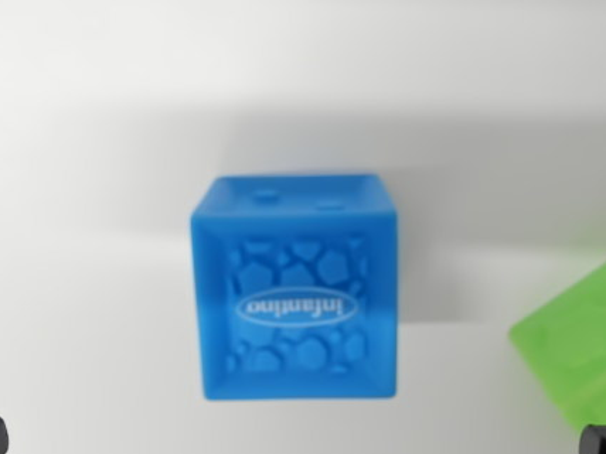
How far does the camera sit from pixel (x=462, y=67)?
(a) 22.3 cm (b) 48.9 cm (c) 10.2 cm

(a)

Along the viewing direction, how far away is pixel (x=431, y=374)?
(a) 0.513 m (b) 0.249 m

(b)

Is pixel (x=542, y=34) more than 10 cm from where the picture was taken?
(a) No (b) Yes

(b)

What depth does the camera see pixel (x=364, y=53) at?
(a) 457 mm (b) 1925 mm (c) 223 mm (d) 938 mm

(c)

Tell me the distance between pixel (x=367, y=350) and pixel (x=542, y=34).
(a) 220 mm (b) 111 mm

(b)

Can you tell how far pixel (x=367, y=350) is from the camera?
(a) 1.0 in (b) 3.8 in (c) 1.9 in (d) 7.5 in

(d)

